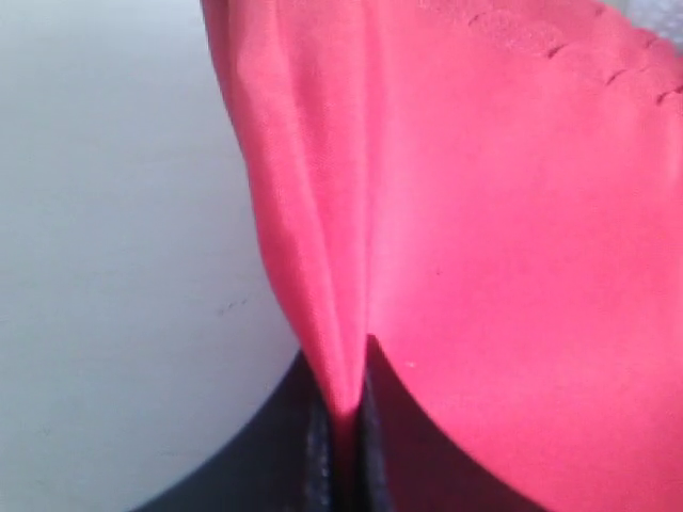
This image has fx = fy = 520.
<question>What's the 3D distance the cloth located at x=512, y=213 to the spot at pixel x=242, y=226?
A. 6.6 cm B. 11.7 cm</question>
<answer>B. 11.7 cm</answer>
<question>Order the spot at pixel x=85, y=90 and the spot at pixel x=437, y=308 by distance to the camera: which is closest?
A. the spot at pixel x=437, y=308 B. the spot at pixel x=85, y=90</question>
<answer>A. the spot at pixel x=437, y=308</answer>
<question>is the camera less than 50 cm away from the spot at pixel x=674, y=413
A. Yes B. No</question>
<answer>A. Yes</answer>
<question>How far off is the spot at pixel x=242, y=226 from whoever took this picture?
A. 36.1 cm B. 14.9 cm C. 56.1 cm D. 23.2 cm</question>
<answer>D. 23.2 cm</answer>
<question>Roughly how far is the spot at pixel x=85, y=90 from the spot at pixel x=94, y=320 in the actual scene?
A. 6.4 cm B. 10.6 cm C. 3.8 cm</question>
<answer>B. 10.6 cm</answer>
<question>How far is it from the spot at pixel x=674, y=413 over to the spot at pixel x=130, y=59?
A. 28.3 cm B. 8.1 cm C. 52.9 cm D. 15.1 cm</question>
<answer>A. 28.3 cm</answer>
